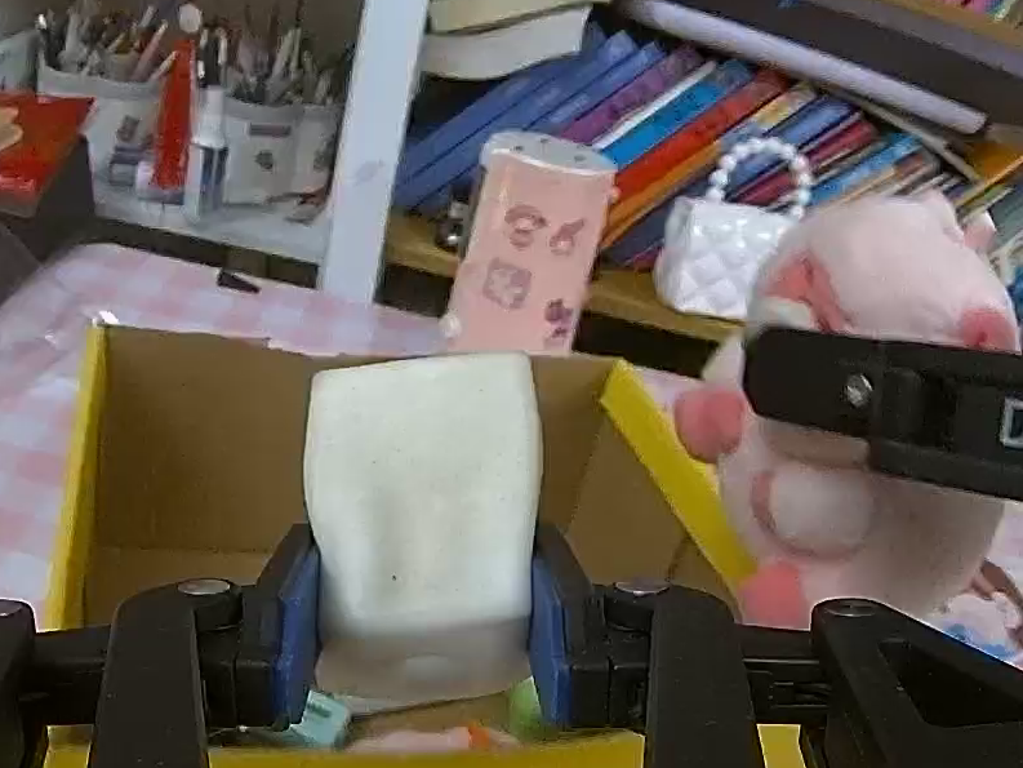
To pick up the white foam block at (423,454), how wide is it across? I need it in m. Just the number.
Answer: 0.030
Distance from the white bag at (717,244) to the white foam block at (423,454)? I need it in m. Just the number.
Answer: 0.615
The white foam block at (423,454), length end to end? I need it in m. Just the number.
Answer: 0.049
